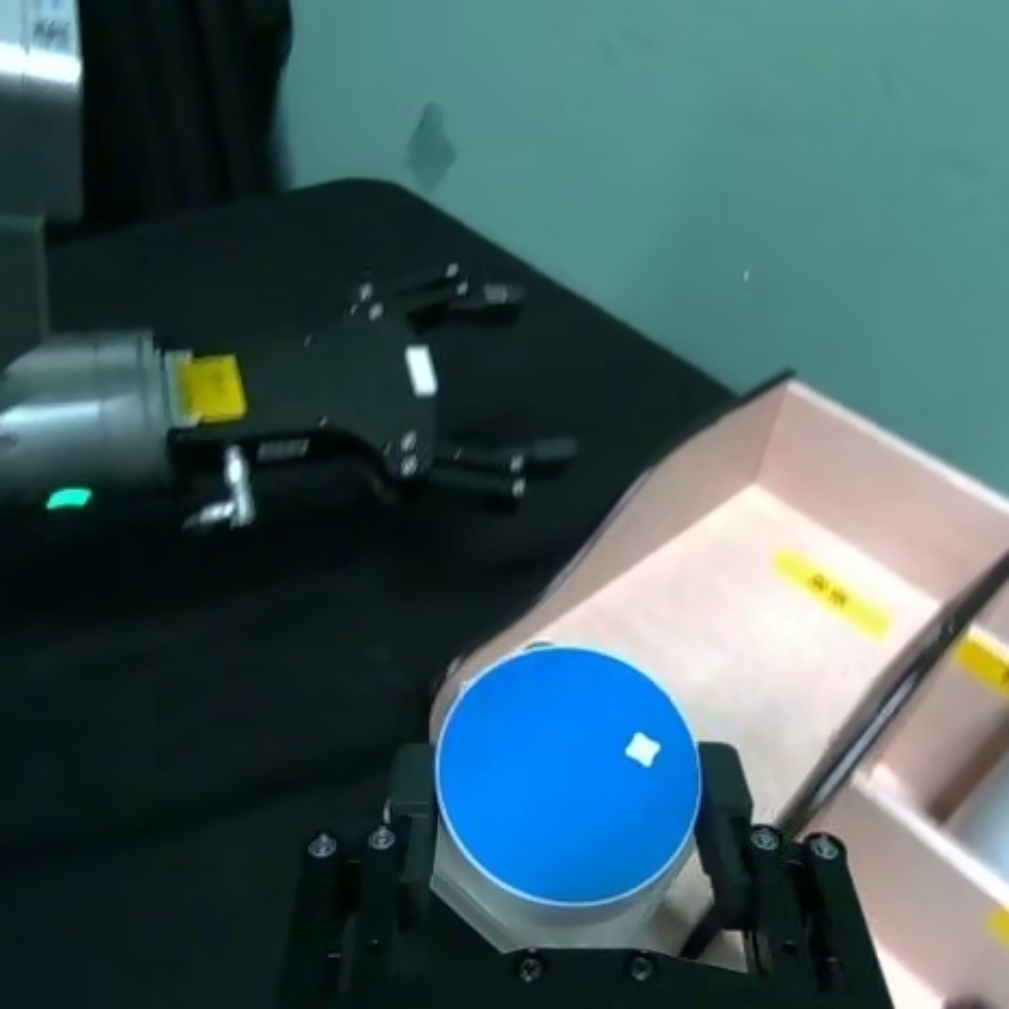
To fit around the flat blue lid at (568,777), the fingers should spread 4.6 cm.
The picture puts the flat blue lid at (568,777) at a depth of 14.9 cm.
